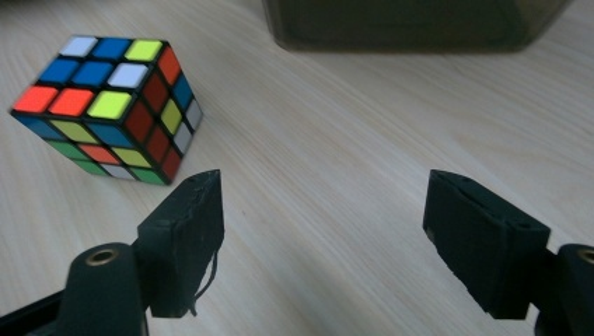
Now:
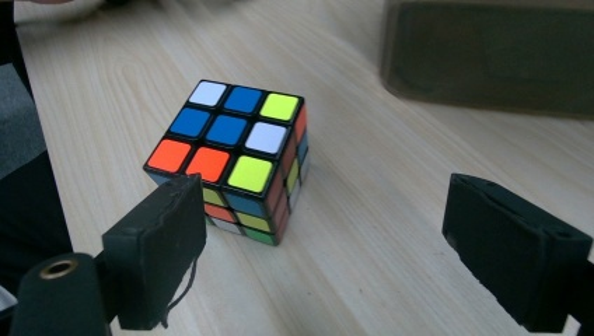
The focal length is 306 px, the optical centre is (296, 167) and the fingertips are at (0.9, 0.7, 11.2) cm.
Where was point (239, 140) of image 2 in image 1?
[102, 79]
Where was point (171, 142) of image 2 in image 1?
[39, 88]
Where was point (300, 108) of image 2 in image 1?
[163, 50]
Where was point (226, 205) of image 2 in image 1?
[98, 141]
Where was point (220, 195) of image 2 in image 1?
[86, 128]
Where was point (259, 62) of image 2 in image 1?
[161, 32]
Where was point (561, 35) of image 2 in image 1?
out of view
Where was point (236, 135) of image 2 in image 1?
[99, 76]
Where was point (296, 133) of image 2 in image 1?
[163, 73]
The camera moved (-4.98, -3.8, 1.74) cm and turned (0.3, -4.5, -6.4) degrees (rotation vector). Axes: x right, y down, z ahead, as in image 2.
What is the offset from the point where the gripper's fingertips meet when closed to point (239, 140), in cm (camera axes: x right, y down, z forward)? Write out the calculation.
In image 1: (102, 79)
Lens distortion: small
With the camera's turn undone = (102, 79) rotated by (-0.3, 4.5, 6.4) degrees = (145, 66)
Disparity in x = 145 − 239 = -94 px
Pixels from centre = 145 − 296 = -151 px
Depth = (focal length × move right − pixels from centre × move ahead) / disparity = (306 × (-4.98) − (-151) × 1.74) / (-94) = (-1523.88 − (-262.74)) / (-94) = -1261.14 / (-94) = 13.4 cm
Right of the camera = (x − centre x) × depth / focal length = (239 − 296) × 13.4 / 306 = -2.5 cm
Down from the camera = (y − centre y) × depth / focal length = (140 − 167) × 13.4 / 306 = -1.2 cm
Offset = (right, down, depth) − fingertips = (-2.5, -1.2, 13.4) − (0.9, 0.7, 11.2) = (-3.4, -1.9, 2.2) cm
Between the fingers? no
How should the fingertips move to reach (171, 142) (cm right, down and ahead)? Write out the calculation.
In image 1: (39, 88)
Lens distortion: small
With the camera's turn undone = (39, 88) rotated by (-0.3, 4.5, 6.4) degrees = (87, 69)
Disparity in x = 87 − 171 = -84 px
Pixels from centre = 87 − 296 = -209 px
Depth = (focal length × move right − pixels from centre × move ahead) / disparity = (306 × (-4.98) − (-209) × 1.74) / (-84) = (-1523.88 − (-363.66)) / (-84) = -1160.22 / (-84) = 13.8 cm
Right of the camera = (x − centre x) × depth / focal length = (171 − 296) × 13.8 / 306 = -5.6 cm
Down from the camera = (y − centre y) × depth / focal length = (142 − 167) × 13.8 / 306 = -1.1 cm
Offset = (right, down, depth) − fingertips = (-5.6, -1.1, 13.8) − (0.9, 0.7, 11.2) = (-6.5, -1.8, 2.6) cm
Between the fingers? no
